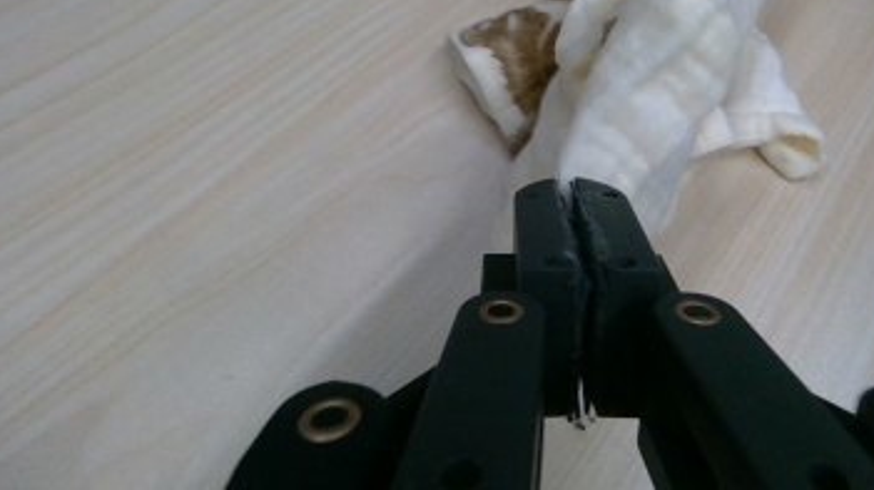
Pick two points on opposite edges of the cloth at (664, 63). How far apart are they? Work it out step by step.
Actual size ≈ 11.6 cm
Edges: (454, 63), (780, 63)
Size in pixels = 780 − 454 = 326 px
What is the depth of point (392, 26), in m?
0.202
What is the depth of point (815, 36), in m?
0.218
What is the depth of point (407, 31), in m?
0.201
